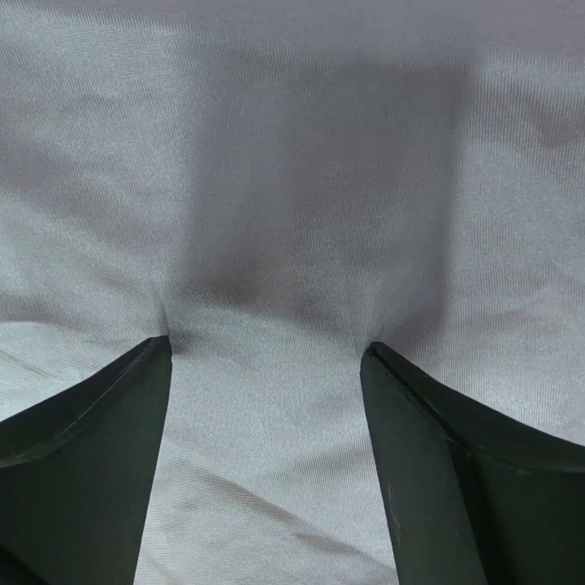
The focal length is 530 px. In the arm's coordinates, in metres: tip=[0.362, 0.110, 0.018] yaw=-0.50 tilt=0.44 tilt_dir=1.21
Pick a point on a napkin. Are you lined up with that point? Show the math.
Napkin: at (281, 158)
Spot straight below the gripper: (268, 343)
Gap right in the picture ≈ 0.004 m
Gap up in the picture ≈ 0.053 m
Picture right, in the arm's axes = (cos(yaw), sin(yaw)) = (cos(-0.50), sin(-0.50)) = (0.878, -0.479)
Picture up, in the arm's axes = (-sin(yaw), cos(yaw)) = (0.479, 0.878)
Move = gap right × picture right + gap up × picture up = 0.004 × (0.878, -0.479) + 0.053 × (0.479, 0.878) = (0.029, 0.045) m
Target = tip + move = (0.362, 0.110) + (0.029, 0.045) = (0.391, 0.155) m
Length of the move = √(0.029² + 0.045²) = 0.054 m
Lined up (within 0.02 m)? 0.054 ≥ 0.02, so no
